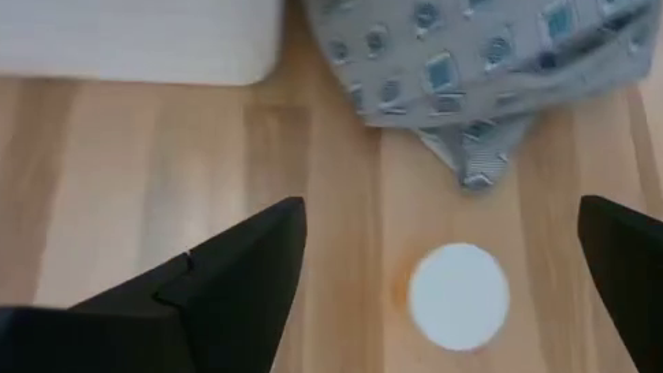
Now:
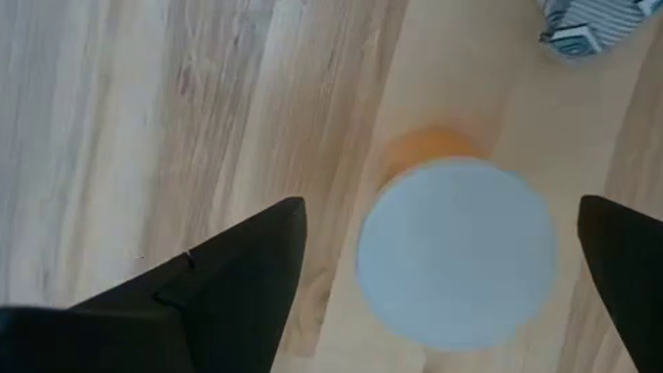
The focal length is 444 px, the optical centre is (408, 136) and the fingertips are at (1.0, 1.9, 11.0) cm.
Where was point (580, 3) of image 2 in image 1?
[472, 163]
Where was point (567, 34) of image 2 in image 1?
[472, 179]
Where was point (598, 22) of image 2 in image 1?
[485, 169]
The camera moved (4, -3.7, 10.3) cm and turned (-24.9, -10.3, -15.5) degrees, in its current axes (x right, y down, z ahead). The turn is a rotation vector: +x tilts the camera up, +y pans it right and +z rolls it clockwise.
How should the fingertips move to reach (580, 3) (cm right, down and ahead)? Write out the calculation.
Same point in image 1: (472, 163)
Lens distortion: small
Corrected for the turn = (472, 163) rotated by (24.9, 10.3, 15.5) degrees = (581, -9)
Shift in y = -9 - 3 = -12 px
Pixels from centre = -9 - 136 = -145 px
Depth = (focal length * move down - pixels from centre * move ahead) / shift = (444 * (-3.7) - (-145) * 10.3) / (-12) = (-1642.8 - (-1493.5)) / (-12) = -149.3 / (-12) = 12.4 cm
Right of the camera = (x - centre x) * depth / focal length = (580 - 408) * 12.4 / 444 = 4.8 cm
Down from the camera = (y - centre y) * depth / focal length = (3 - 136) * 12.4 / 444 = -3.7 cm
Offset = (right, down, depth) - fingertips = (4.8, -3.7, 12.4) - (1.0, 1.9, 11.0) = (3.8, -5.6, 1.4) cm
Is that point where the fingertips would close? no
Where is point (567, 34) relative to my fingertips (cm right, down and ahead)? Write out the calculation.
Same point in image 1: (472, 179)
Lens distortion: small
Corrected for the turn = (472, 179) rotated by (24.9, 10.3, 15.5) degrees = (574, 9)
Shift in y = 9 - 34 = -25 px
Pixels from centre = 9 - 136 = -127 px
Depth = (focal length * move down - pixels from centre * move ahead) / shift = (444 * (-3.7) - (-127) * 10.3) / (-25) = (-1642.8 - (-1308.1)) / (-25) = -334.7 / (-25) = 13.4 cm
Right of the camera = (x - centre x) * depth / focal length = (567 - 408) * 13.4 / 444 = 4.8 cm
Down from the camera = (y - centre y) * depth / focal length = (34 - 136) * 13.4 / 444 = -3.1 cm
Offset = (right, down, depth) - fingertips = (4.8, -3.1, 13.4) - (1.0, 1.9, 11.0) = (3.8, -5.0, 2.4) cm
Is that point where the fingertips would close? no
